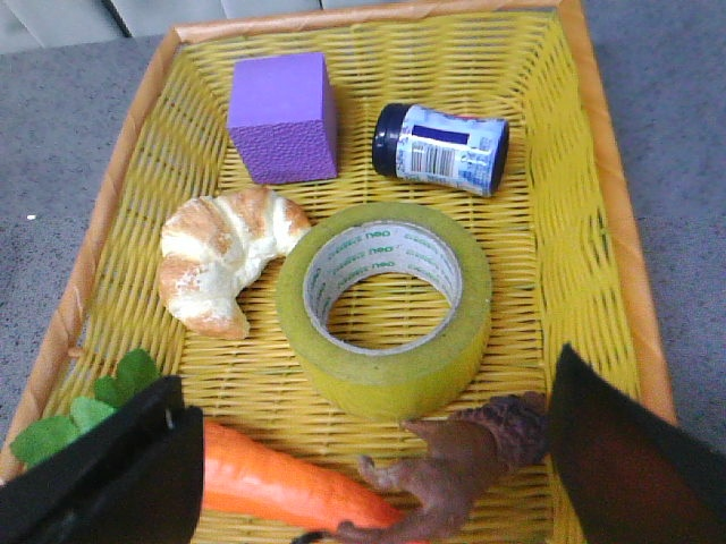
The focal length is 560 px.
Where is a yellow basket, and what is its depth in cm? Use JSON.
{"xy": [590, 170], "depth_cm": 29.3}
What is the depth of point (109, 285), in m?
0.328
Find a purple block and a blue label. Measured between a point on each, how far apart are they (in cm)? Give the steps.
Purple block: at (281, 117), depth ≈ 33.6 cm
Blue label: at (442, 149), depth ≈ 33.2 cm
Difference across the image ≈ 9.8 cm
Depth difference = 33.6 − 33.2 = 0.4 cm
Total distance = √(difference across the image² + depth difference²) = √(9.8² + 0.4²) = 9.8 cm
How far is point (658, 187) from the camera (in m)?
0.357
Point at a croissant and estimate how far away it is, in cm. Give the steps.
Pixel: (221, 273)
Edges: (181, 322), (260, 187)
Size in pixels = √((260 − 181)² + (322 − 187)²) = 156 px
True size ≈ 9.2 cm
Distance from the camera = focal length × true size ÷ size in pixels = 560 × 9.2 ÷ 156 = 33.0 cm
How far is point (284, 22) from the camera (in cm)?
38.0
